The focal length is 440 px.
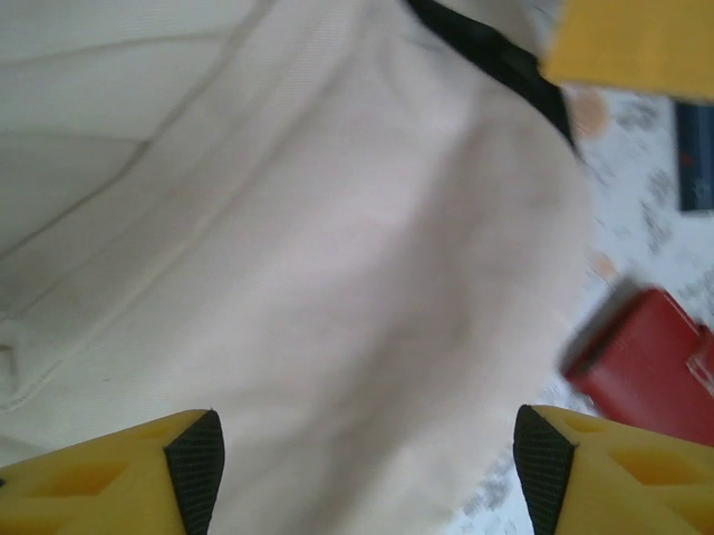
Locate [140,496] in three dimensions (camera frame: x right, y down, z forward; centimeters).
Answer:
(-3.2, 3.3, 6.2)

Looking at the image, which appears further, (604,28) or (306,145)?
(306,145)

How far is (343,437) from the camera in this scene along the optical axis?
18.0 centimetres

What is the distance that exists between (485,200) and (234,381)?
5.37 inches

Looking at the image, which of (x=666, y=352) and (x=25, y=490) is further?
(x=666, y=352)

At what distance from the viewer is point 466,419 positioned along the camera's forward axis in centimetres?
17.9

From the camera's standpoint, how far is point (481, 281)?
0.590 feet

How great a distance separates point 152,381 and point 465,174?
0.542ft

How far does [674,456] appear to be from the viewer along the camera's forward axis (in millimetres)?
68

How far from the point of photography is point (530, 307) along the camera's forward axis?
17.5 centimetres

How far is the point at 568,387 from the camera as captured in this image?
246mm

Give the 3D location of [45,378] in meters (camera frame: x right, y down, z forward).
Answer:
(-0.119, 0.042, 0.162)

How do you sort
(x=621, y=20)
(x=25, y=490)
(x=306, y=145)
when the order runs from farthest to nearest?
(x=306, y=145), (x=621, y=20), (x=25, y=490)

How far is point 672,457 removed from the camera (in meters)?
0.07

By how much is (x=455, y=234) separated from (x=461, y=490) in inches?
4.26

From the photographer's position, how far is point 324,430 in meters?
0.18

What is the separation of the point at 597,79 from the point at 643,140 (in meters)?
0.13
